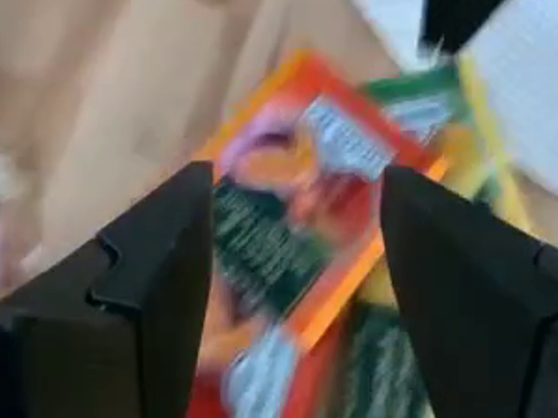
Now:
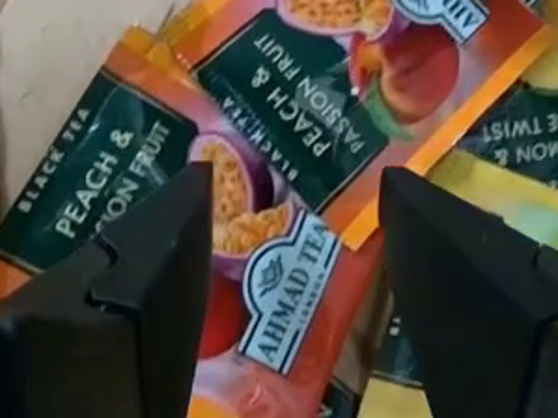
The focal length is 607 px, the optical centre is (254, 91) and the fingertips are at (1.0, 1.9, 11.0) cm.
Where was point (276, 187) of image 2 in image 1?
[243, 312]
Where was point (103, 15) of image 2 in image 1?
[109, 194]
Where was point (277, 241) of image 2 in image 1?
[248, 352]
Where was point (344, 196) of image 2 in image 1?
[299, 308]
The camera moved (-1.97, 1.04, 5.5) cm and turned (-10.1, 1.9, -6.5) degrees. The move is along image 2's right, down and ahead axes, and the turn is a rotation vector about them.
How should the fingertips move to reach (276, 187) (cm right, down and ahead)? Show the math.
In image 1: (243, 312)
Lens distortion: small
Without the rotation = (243, 312) rotated by (10.1, -1.9, 6.5) degrees = (206, 194)
Parallax in x = 206 - 276 = -70 px
Pixels from centre = 206 - 254 = -48 px
Depth = (focal length * move right - pixels from centre * move ahead) / parallax = (607 * (-1.97) - (-48) * 5.5) / (-70) = (-1195.79 - (-264)) / (-70) = -931.79 / (-70) = 13.3 cm
Right of the camera = (x - centre x) * depth / focal length = (276 - 254) * 13.3 / 607 = 0.5 cm
Down from the camera = (y - centre y) * depth / focal length = (187 - 91) * 13.3 / 607 = 2.1 cm
From the fingertips = (right, down, depth) - fingertips = (0.5, 2.1, 13.3) - (1.0, 1.9, 11.0) = (-0.5, 0.2, 2.3) cm
If I closed now, would that point be between the fingertips? no
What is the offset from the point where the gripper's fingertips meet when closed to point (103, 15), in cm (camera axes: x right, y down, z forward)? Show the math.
In image 1: (109, 194)
Lens distortion: small
Without the rotation = (109, 194) rotated by (10.1, -1.9, 6.5) degrees = (85, 69)
Parallax in y = 69 - 15 = 54 px
Pixels from centre = 69 - 91 = -22 px
Depth = (focal length * move down - pixels from centre * move ahead) / parallax = (607 * 1.04 - (-22) * 5.5) / 54 = (631.28 - (-121)) / 54 = 752.28 / 54 = 13.9 cm
Right of the camera = (x - centre x) * depth / focal length = (103 - 254) * 13.9 / 607 = -3.5 cm
Down from the camera = (y - centre y) * depth / focal length = (15 - 91) * 13.9 / 607 = -1.7 cm
From the fingertips = (right, down, depth) - fingertips = (-3.5, -1.7, 13.9) - (1.0, 1.9, 11.0) = (-4.5, -3.6, 2.9) cm
If I closed now, would that point be between the fingertips? no
